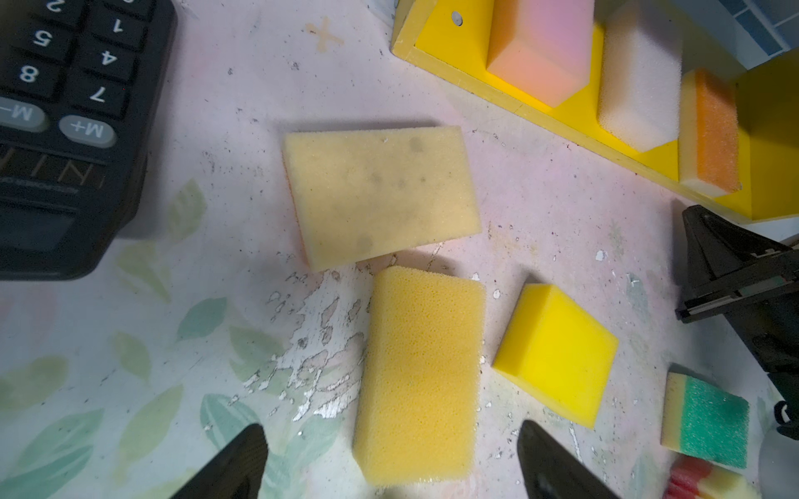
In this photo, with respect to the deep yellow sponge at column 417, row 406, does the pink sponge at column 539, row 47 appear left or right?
right

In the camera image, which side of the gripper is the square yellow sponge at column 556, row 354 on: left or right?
right

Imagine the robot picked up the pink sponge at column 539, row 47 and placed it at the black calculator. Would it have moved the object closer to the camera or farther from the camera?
closer

